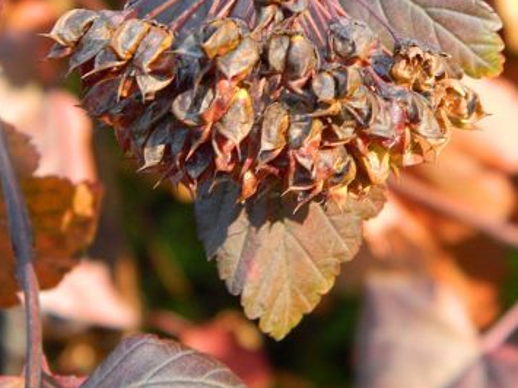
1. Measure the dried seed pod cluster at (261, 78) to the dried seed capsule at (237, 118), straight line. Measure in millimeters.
5 millimeters
